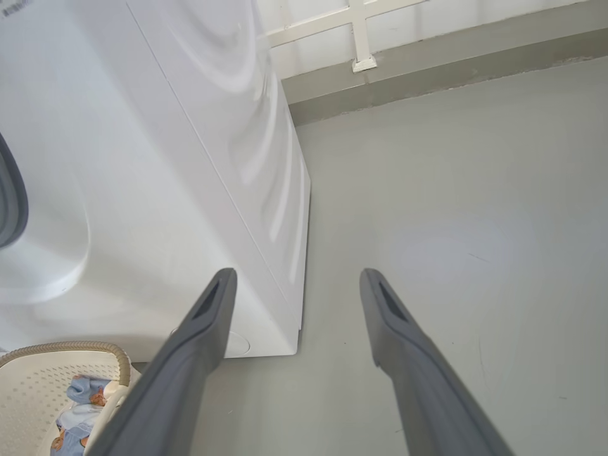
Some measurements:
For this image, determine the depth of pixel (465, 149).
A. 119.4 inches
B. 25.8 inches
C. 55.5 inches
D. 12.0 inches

B

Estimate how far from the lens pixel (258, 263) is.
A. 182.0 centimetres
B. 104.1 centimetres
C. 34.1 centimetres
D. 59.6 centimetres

C

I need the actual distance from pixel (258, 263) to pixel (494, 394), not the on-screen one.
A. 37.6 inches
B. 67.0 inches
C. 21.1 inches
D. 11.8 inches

D

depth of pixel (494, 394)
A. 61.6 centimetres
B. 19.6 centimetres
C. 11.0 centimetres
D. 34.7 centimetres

D

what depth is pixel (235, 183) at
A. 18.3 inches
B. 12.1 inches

B

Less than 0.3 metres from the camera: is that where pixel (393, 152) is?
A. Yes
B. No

B

